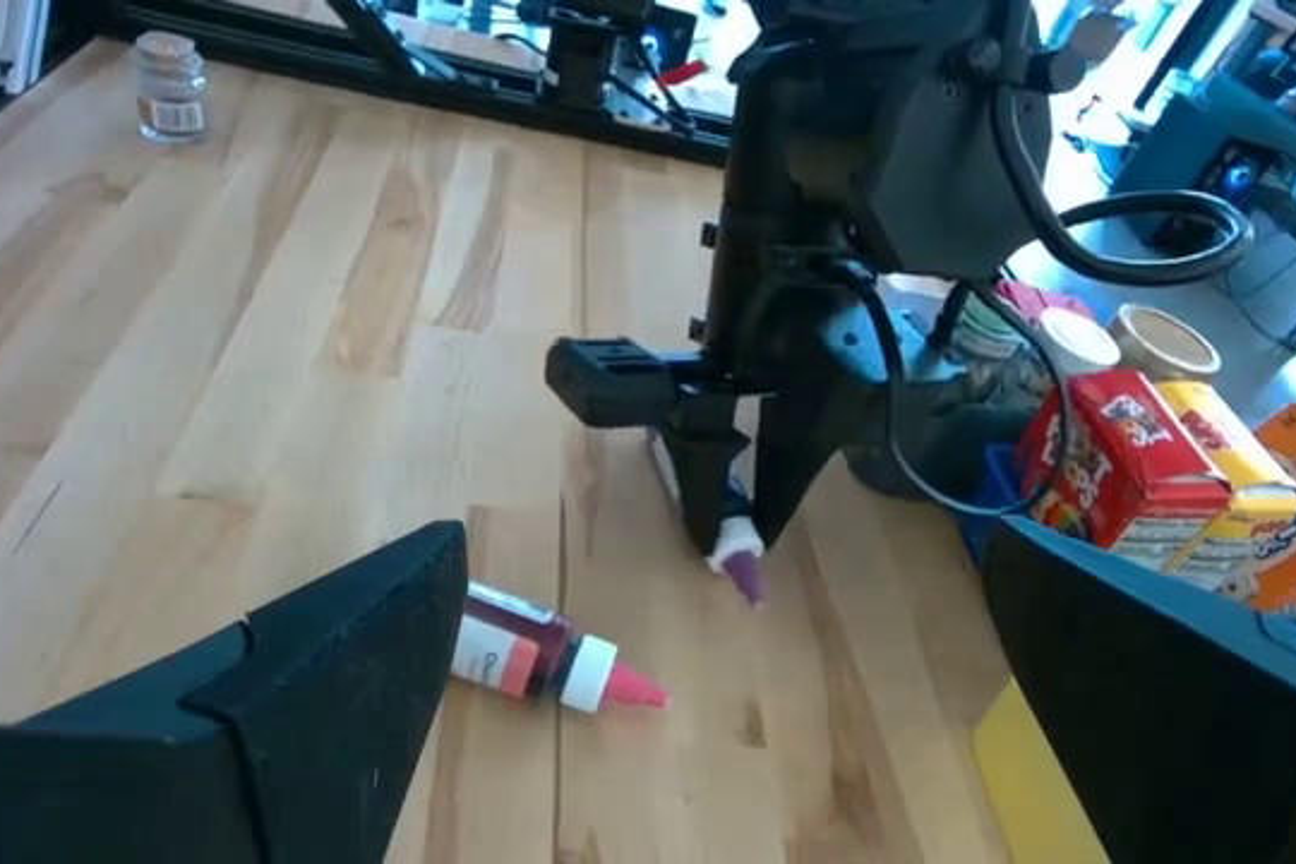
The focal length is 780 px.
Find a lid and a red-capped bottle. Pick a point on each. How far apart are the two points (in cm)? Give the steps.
Lid: at (596, 651), depth: about 30.0 cm
Red-capped bottle: at (522, 651), depth: about 28.9 cm
Gap in the image plane: about 2.7 cm
Depth gap = 30.0 - 28.9 = 1.1 cm
Straight-line distance = sqrt(gap in the image plane^2 + depth gap^2) = sqrt(2.7^2 + 1.1^2) = 2.9 cm
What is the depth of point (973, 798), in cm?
33.1
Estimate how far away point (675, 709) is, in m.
0.324
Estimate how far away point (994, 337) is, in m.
0.389
